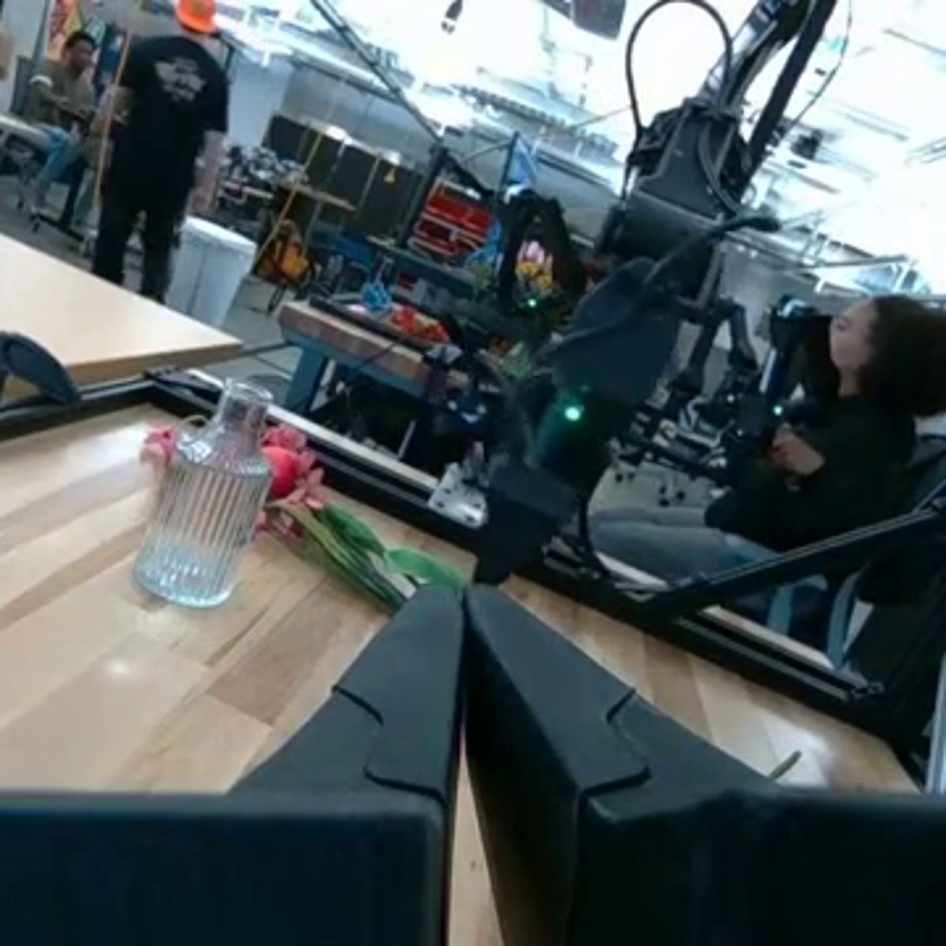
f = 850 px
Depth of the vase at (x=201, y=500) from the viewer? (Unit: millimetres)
I'd estimate 481 millimetres.
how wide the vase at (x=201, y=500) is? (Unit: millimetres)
Roughly 61 millimetres.
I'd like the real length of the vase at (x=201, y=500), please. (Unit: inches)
Roughly 5.2 inches at its longest.
